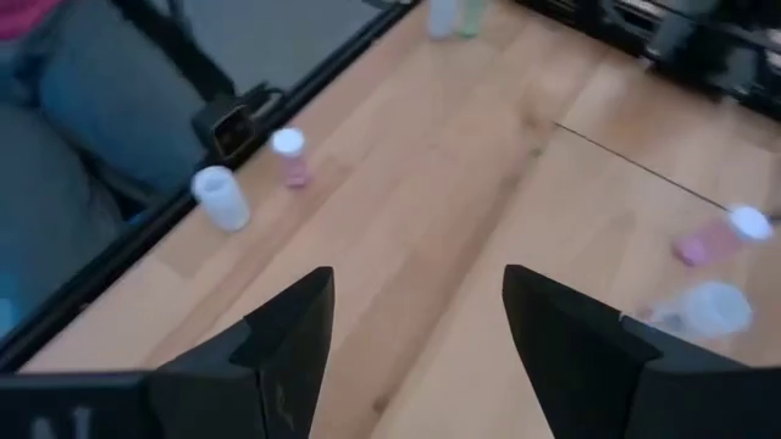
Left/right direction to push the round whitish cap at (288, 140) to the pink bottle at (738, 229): right.
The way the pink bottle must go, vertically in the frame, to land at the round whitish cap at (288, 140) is up.
